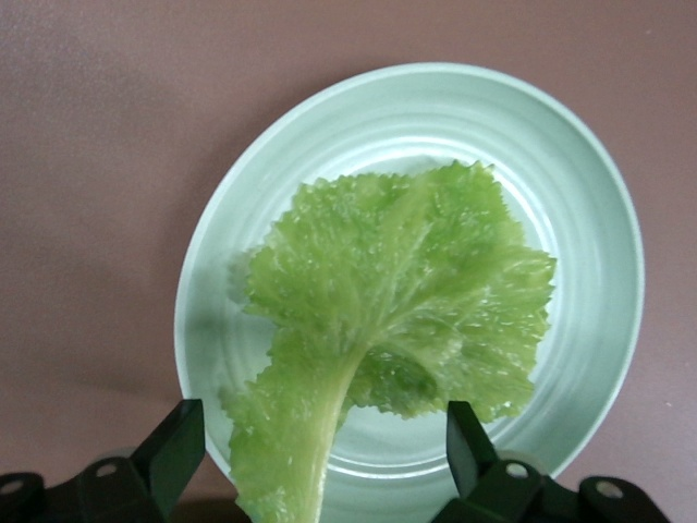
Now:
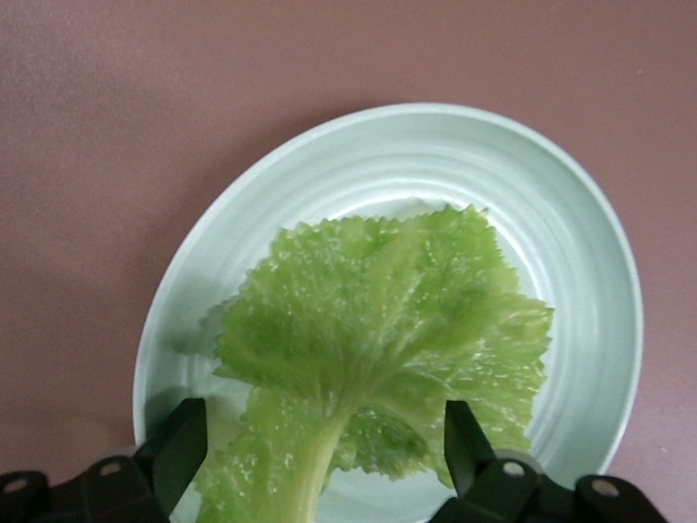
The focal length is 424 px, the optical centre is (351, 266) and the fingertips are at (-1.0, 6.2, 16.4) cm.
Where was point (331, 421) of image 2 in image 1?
[348, 357]
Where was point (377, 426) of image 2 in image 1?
[390, 368]
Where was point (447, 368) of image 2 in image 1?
[455, 313]
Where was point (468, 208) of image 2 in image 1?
[475, 164]
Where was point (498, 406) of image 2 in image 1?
[503, 352]
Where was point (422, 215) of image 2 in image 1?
[431, 170]
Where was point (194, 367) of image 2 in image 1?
[225, 305]
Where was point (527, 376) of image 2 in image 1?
[531, 324]
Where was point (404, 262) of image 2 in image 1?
[414, 212]
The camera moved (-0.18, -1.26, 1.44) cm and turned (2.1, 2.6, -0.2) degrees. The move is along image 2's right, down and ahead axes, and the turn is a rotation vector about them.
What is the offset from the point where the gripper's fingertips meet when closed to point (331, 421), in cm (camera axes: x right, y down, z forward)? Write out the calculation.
In image 1: (348, 357)
Lens distortion: small
Without the rotation = (348, 357) rotated by (-2.1, -2.6, 0.2) degrees = (328, 373)
Parallax in y = 373 - 421 = -48 px
Pixels from centre = 373 - 266 = 107 px
Depth = (focal length · move down - pixels from centre · move ahead) / parallax = (424 · (-1.26) - 107 · 1.44) / (-48) = (-534.24 - 154.08) / (-48) = -688.32 / (-48) = 14.3 cm
Right of the camera = (x - centre x) · depth / focal length = (331 - 351) · 14.3 / 424 = -0.7 cm
Down from the camera = (y - centre y) · depth / focal length = (421 - 266) · 14.3 / 424 = 5.2 cm
Offset = (right, down, depth) - fingertips = (-0.7, 5.2, 14.3) - (-1.0, 6.2, 16.4) = (0.3, -1.0, -2.1) cm
Between the fingers? maybe
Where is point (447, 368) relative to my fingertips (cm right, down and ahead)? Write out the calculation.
In image 1: (455, 313)
Lens distortion: small
Without the rotation = (455, 313) rotated by (-2.1, -2.6, 0.2) degrees = (435, 329)
Parallax in y = 329 - 368 = -39 px
Pixels from centre = 329 - 266 = 63 px
Depth = (focal length · move down - pixels from centre · move ahead) / parallax = (424 · (-1.26) - 63 · 1.44) / (-39) = (-534.24 - 90.72) / (-39) = -624.96 / (-39) = 16.0 cm
Right of the camera = (x - centre x) · depth / focal length = (447 - 351) · 16.0 / 424 = 3.6 cm
Down from the camera = (y - centre y) · depth / focal length = (368 - 266) · 16.0 / 424 = 3.8 cm
Offset = (right, down, depth) - fingertips = (3.6, 3.8, 16.0) - (-1.0, 6.2, 16.4) = (4.6, -2.4, -0.4) cm
Between the fingers? no
